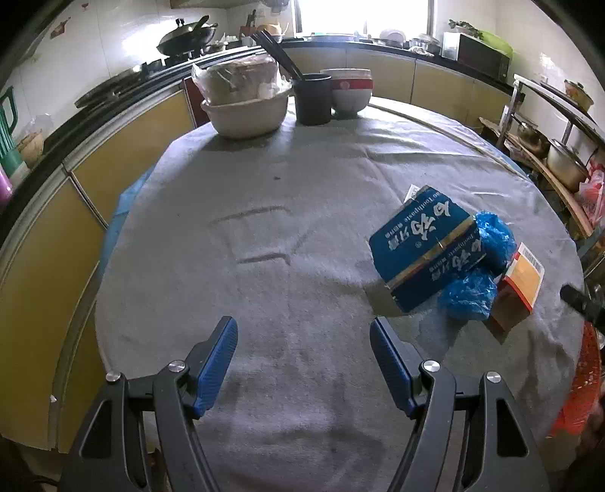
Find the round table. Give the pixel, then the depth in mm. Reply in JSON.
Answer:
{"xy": [303, 197], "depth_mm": 277}

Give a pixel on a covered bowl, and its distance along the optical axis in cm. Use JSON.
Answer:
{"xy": [246, 110], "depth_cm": 32.7}

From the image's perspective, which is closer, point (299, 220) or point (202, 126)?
point (299, 220)

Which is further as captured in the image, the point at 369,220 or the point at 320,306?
the point at 369,220

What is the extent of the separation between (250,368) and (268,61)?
45.1 cm

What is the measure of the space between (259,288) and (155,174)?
0.320m

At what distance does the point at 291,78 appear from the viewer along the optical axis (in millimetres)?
355

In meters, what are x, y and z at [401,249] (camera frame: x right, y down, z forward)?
(0.079, -0.008, 0.173)

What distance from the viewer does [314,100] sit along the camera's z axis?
376 millimetres

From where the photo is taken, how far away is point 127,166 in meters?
0.383

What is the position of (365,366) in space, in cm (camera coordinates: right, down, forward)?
(4.9, 8.3, 16.3)

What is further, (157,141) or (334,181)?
(157,141)

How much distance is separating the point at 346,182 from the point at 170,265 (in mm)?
238

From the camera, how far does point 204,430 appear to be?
0.437 feet

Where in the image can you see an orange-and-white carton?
[520,282]

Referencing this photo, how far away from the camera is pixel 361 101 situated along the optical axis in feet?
1.317

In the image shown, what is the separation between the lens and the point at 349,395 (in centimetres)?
15.0

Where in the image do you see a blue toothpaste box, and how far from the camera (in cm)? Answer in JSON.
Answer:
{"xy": [427, 250], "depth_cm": 15.8}

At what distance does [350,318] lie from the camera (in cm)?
18.7

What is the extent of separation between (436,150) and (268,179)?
0.323 m

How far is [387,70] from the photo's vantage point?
0.988 m
